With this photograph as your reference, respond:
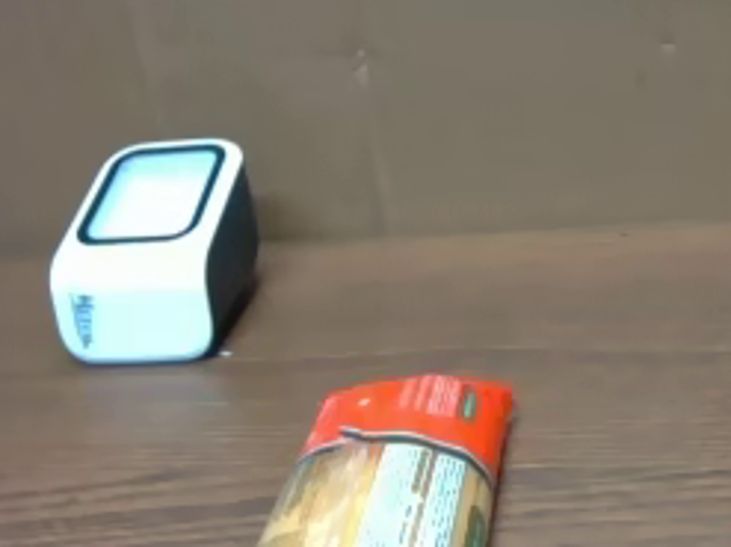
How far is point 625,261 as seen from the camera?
0.57 metres

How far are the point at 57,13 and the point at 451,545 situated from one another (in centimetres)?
47.5

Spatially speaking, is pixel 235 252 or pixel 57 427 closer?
pixel 57 427

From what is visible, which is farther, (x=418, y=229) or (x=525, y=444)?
(x=418, y=229)

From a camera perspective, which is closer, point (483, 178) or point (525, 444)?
point (525, 444)

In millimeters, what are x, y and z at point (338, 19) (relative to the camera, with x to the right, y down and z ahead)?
(-15, -159, 607)

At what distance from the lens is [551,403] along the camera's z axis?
1.457ft

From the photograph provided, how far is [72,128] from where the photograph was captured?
690 millimetres

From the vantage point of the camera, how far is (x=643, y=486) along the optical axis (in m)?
0.38

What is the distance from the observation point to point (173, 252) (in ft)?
1.74

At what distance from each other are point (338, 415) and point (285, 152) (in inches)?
11.55

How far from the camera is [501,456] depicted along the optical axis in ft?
1.31

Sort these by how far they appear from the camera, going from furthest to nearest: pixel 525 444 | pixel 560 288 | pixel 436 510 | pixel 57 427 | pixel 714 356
pixel 560 288, pixel 57 427, pixel 714 356, pixel 525 444, pixel 436 510

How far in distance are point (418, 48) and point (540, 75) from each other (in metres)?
0.08

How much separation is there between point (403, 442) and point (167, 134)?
1.219 feet

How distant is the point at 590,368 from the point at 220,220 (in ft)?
0.71

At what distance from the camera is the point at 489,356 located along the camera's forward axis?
0.49 metres

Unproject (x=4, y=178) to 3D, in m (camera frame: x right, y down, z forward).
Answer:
(-0.252, -0.068, 0.723)

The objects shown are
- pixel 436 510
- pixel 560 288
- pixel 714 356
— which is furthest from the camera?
pixel 560 288

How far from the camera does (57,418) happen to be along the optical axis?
0.52m

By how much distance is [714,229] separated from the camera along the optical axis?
58.5 cm

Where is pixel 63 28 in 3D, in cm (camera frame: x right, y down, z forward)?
(-19.3, -16.1, 65.8)

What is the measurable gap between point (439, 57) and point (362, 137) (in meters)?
0.08
